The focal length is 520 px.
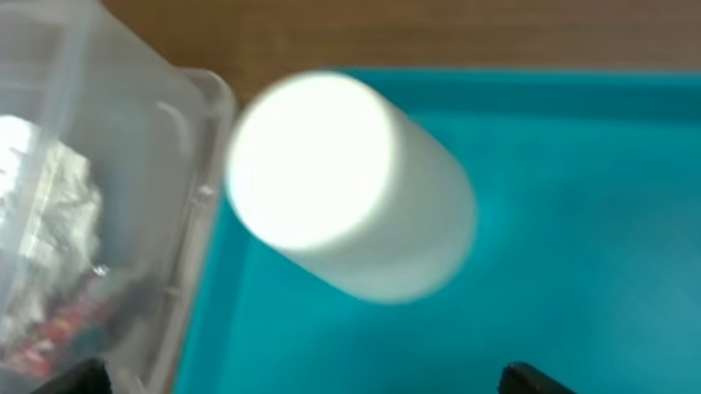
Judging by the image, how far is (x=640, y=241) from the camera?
0.644 feet

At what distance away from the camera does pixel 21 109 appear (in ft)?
1.107

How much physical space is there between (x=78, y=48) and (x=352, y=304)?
0.152m

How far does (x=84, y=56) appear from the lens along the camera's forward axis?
186 mm

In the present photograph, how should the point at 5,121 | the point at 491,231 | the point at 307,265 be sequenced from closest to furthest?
the point at 307,265
the point at 491,231
the point at 5,121

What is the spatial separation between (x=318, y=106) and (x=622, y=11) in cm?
14.4

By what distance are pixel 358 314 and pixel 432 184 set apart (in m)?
0.079

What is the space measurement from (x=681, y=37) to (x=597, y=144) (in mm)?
52

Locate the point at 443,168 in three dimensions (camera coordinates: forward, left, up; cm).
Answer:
(18.6, -3.3, 1.0)

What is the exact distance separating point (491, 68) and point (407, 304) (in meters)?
0.105

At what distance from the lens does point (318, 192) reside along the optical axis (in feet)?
0.490

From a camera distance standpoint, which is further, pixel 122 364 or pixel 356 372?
pixel 122 364

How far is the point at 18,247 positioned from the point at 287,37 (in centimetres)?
17.1

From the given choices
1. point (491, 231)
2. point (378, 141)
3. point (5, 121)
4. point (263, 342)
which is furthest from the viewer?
point (5, 121)

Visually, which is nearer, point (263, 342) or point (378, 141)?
point (378, 141)

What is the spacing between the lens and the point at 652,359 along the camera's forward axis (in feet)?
0.611

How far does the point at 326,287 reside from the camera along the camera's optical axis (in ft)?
0.766

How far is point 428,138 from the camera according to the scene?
18.5 cm

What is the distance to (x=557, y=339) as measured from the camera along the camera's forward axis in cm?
19.7

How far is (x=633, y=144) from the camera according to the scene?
205 mm

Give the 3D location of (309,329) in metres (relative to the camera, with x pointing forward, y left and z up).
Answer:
(0.232, 0.019, -0.060)

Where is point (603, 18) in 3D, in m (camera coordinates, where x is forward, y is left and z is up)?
(0.222, -0.104, 0.074)

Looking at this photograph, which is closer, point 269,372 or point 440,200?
point 440,200
